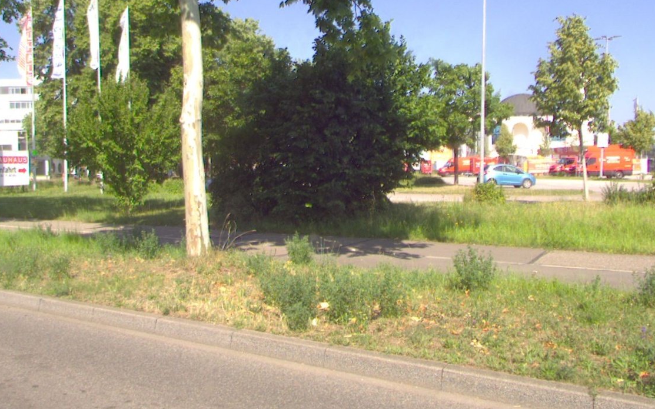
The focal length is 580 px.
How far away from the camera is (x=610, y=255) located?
10.9 meters

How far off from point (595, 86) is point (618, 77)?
136 centimetres

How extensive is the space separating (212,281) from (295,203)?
864cm

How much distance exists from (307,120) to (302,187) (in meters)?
2.20

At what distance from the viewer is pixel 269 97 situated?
15336mm

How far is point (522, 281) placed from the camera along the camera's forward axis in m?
7.85

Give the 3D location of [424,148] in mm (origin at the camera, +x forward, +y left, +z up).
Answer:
(15100, -2496, 1421)

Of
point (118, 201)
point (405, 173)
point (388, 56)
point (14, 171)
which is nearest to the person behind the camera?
point (388, 56)

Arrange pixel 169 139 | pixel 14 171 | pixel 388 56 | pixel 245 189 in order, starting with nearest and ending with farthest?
pixel 388 56 → pixel 245 189 → pixel 169 139 → pixel 14 171

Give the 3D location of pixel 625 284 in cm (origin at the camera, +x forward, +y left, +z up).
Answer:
(749, -372, -96)

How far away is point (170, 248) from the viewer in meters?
10.9

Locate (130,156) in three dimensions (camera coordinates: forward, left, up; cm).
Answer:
(2048, 711, 168)

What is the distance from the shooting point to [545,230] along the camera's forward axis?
489 inches

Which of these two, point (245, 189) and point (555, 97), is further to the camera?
point (555, 97)

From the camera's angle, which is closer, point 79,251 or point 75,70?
point 79,251

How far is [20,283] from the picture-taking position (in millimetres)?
7702

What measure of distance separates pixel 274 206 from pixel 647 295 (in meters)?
11.7

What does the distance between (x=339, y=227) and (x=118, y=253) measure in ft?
19.4

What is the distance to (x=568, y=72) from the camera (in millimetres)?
18858

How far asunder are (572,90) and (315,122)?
928cm

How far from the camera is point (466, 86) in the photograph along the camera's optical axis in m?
37.1

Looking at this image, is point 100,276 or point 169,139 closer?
point 100,276

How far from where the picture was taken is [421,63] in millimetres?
15573
